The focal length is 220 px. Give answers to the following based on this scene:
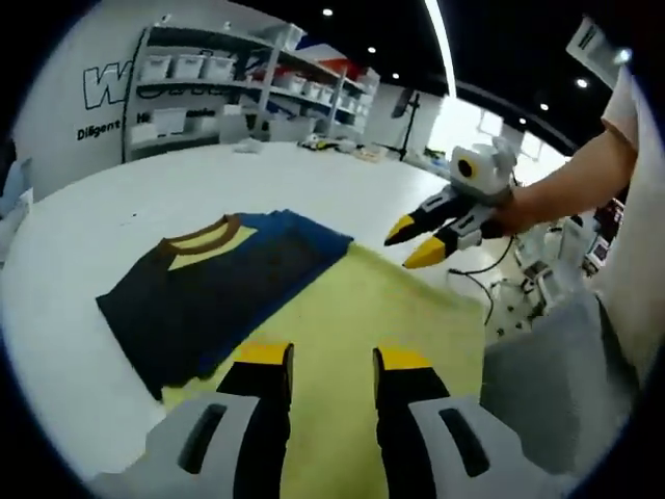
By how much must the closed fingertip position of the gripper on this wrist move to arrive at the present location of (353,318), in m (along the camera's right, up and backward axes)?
(0.021, -0.027, -0.113)

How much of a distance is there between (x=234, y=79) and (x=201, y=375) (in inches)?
126.36

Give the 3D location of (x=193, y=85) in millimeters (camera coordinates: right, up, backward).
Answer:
(-1648, 1877, -1601)

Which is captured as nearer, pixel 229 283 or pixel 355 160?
pixel 229 283

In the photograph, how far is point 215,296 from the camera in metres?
0.208

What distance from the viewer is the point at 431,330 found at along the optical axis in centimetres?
24.4

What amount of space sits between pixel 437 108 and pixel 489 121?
142.1 cm

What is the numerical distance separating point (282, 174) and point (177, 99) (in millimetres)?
2333

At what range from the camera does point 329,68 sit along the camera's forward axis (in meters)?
3.350

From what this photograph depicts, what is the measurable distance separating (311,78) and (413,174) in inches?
127.32

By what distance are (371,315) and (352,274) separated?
72 mm

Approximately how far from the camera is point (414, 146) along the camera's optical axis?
4980 millimetres

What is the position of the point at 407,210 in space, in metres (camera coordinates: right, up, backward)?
(0.206, 0.111, -0.612)

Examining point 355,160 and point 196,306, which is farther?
point 355,160

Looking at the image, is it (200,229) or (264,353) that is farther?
(200,229)

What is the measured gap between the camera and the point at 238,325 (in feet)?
0.620

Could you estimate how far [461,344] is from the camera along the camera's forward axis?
0.229m

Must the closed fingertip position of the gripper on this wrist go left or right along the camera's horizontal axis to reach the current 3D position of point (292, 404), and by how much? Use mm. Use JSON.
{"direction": "left", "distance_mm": 33}

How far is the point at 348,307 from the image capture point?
251mm

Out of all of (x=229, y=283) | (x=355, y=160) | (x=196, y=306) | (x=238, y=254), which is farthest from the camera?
(x=355, y=160)

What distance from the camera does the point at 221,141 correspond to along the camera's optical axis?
1.734 metres

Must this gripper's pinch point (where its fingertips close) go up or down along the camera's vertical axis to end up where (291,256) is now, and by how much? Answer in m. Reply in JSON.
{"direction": "up", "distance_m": 0.040}

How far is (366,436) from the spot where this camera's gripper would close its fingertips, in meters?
0.103

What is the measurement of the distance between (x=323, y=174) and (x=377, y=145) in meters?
1.386

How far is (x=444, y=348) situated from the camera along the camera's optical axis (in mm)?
221

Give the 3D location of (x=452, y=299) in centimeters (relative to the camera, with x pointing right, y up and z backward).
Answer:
(17.9, -7.9, -30.2)

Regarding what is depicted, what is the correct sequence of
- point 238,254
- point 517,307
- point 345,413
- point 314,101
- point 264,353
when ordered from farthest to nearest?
point 314,101
point 517,307
point 238,254
point 345,413
point 264,353
